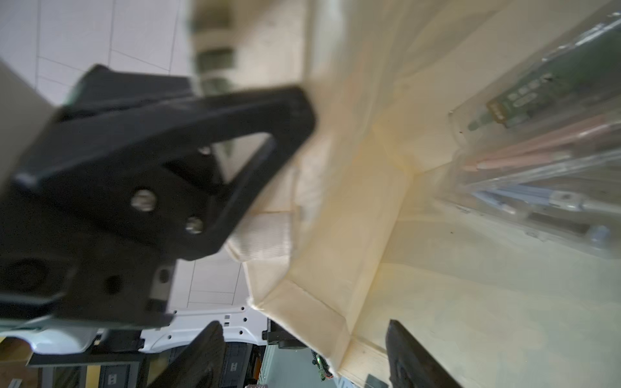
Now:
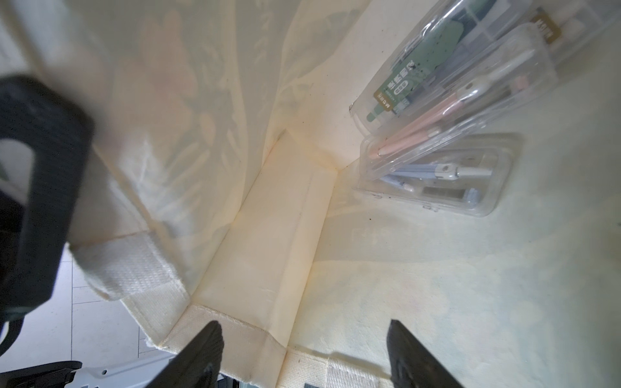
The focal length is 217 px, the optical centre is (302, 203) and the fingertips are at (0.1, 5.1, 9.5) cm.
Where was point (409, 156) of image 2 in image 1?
[521, 176]
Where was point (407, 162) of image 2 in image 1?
[516, 182]
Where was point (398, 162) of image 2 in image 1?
[503, 180]
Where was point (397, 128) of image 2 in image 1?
[508, 143]
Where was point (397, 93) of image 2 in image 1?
[518, 105]
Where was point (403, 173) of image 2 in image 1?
[504, 193]
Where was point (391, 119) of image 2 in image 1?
[501, 132]
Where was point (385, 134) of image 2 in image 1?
[490, 147]
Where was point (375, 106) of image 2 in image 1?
[482, 115]
